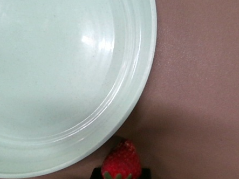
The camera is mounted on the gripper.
The strawberry at (120,167) sits 13.4cm from the camera.
The image puts the surface at (151,124) at a depth of 15.4cm.
Looking through the camera, the surface at (4,11) is about 16.5cm away.
The surface at (10,40) sits 16.4cm from the camera.
The estimated depth of the surface at (185,116) from the camera is 15.0cm.
